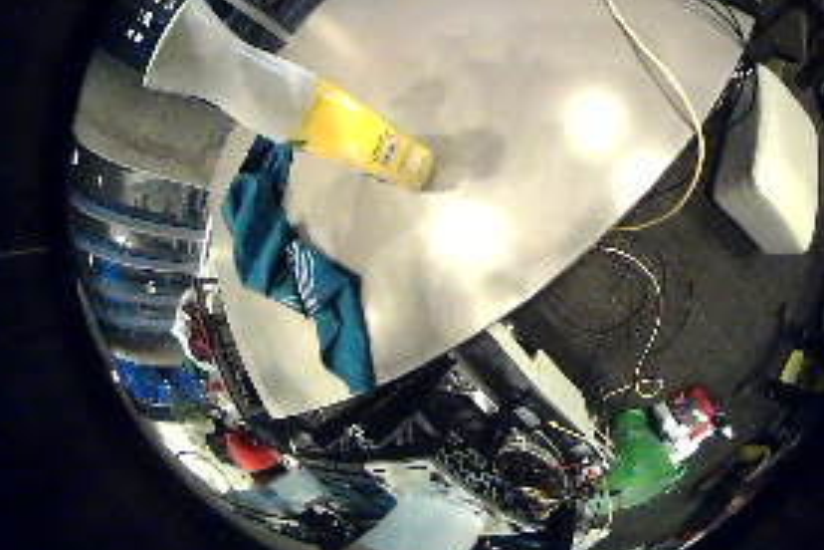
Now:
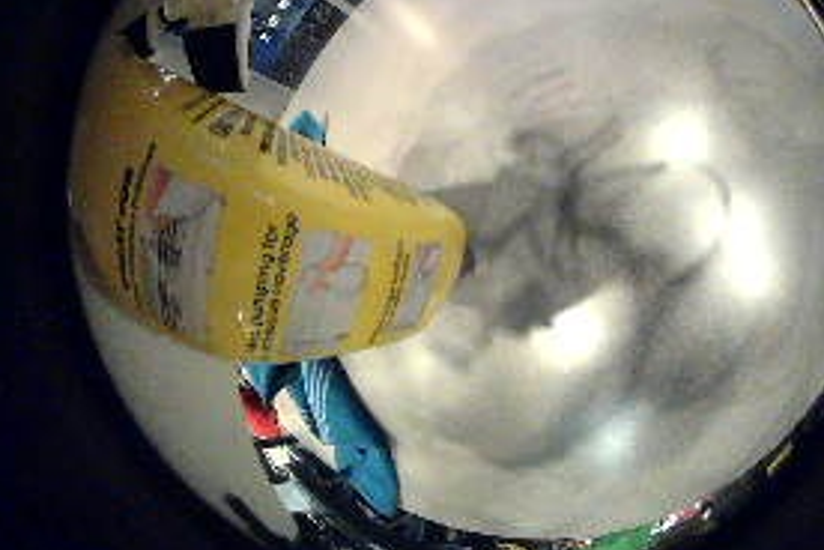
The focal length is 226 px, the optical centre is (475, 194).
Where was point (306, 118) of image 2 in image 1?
hidden
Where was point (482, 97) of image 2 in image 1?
[388, 82]
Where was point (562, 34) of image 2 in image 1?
[422, 49]
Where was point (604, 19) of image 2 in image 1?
[440, 38]
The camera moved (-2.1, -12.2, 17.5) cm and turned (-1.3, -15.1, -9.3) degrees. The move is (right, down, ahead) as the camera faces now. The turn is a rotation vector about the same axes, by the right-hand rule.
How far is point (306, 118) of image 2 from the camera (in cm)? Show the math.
Same point in image 1: hidden, so can't triangulate
Estimated depth ~ 26.7 cm
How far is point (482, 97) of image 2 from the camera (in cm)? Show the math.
Same point in image 1: (388, 82)
Lens distortion: too large to triangulate
Estimated depth ~ 14.5 cm
